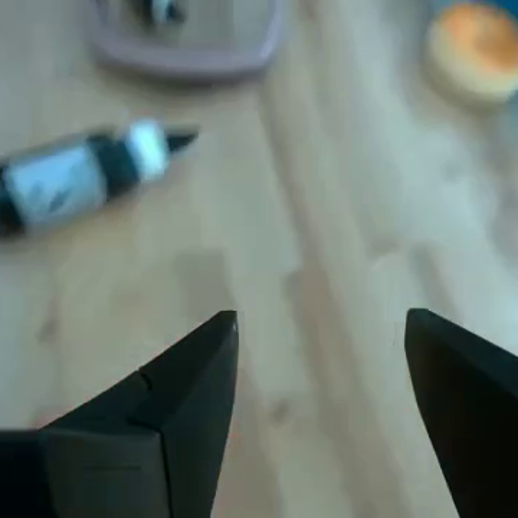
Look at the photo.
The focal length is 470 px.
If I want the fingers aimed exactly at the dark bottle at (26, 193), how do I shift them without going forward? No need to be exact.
To center the dark bottle at (26, 193) on the tool axis, the gripper moves 13 cm left and 1 cm up.

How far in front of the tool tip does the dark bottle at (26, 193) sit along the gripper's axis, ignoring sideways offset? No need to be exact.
For the fingertips to be even with the dark bottle at (26, 193), the arm must advance 11 cm.

